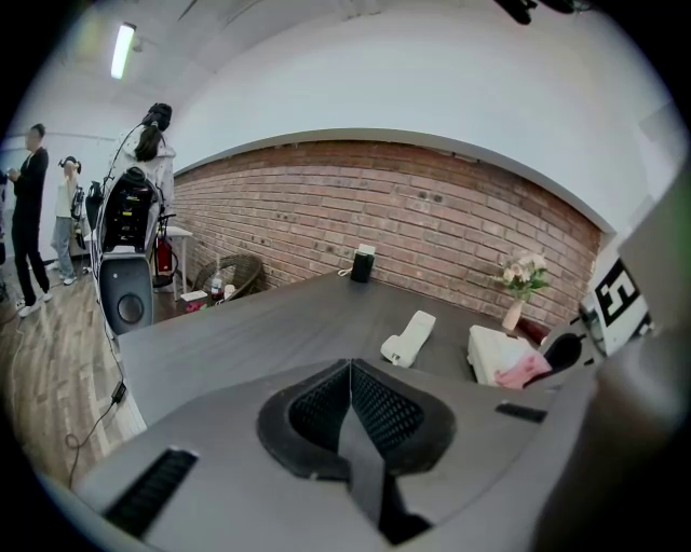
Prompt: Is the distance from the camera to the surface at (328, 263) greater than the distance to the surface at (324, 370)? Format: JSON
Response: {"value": true}

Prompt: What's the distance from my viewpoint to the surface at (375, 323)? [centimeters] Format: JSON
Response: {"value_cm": 36.1}

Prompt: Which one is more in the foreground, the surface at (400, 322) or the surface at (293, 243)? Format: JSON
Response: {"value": "surface at (400, 322)"}

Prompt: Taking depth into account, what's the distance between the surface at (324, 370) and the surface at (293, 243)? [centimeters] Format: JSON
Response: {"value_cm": 92.7}

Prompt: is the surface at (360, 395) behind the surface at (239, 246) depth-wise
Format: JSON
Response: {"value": false}

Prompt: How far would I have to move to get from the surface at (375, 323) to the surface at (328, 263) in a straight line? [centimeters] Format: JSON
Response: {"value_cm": 55.9}

